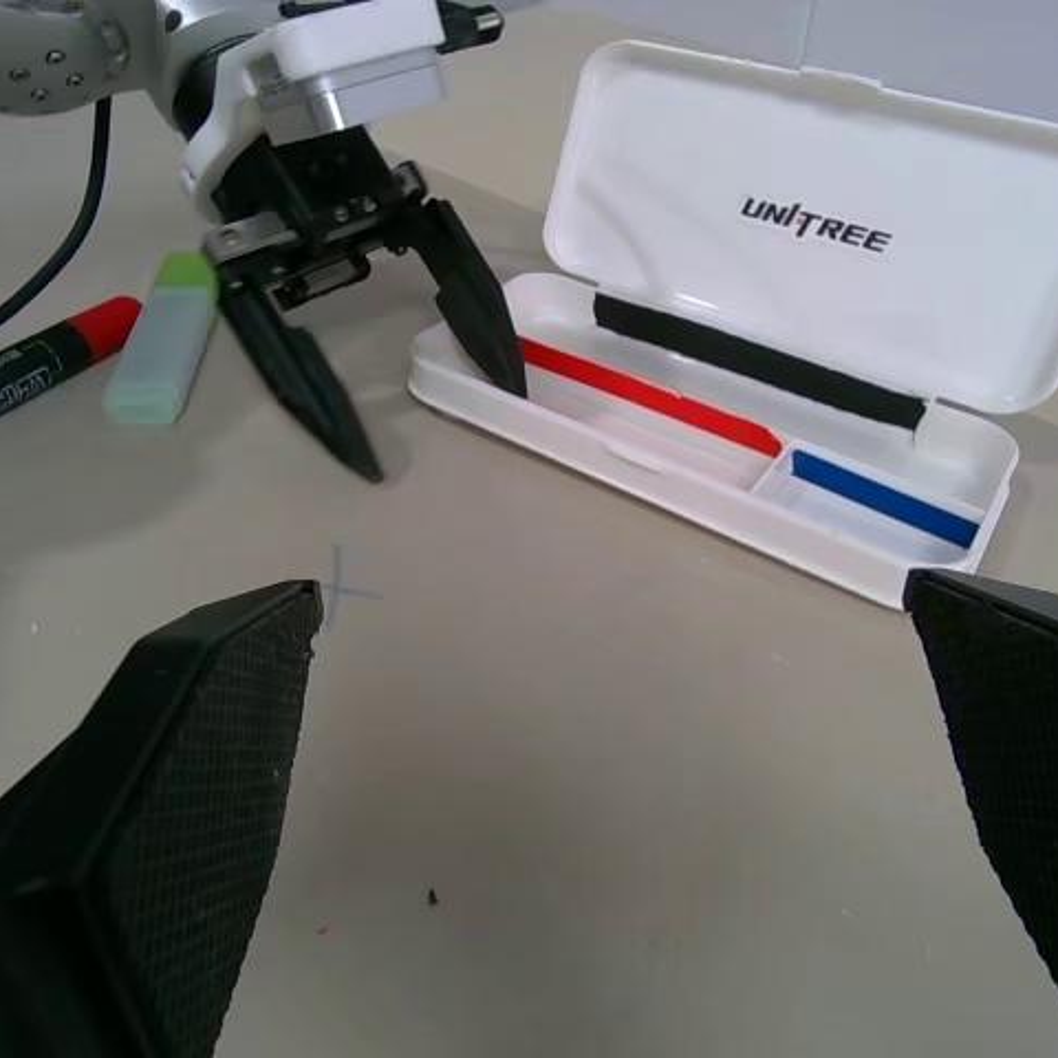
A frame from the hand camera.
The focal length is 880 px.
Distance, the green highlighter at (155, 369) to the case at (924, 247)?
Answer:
About 27.6 cm.
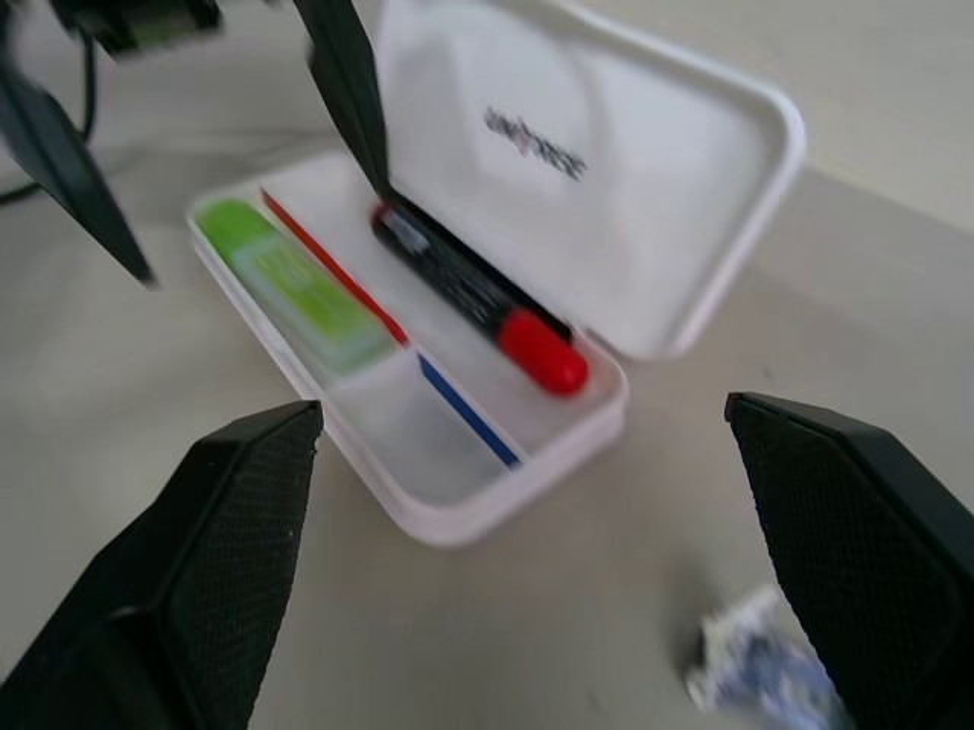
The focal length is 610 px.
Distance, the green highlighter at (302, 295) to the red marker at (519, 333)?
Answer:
About 8.6 cm.
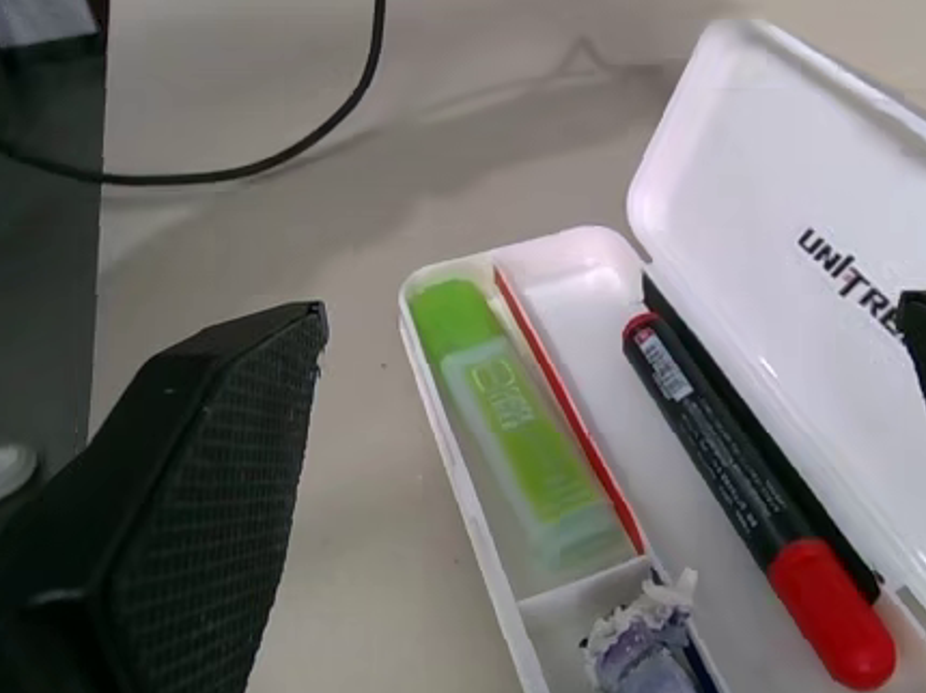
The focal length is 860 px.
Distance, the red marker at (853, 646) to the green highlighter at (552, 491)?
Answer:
About 8.3 cm.
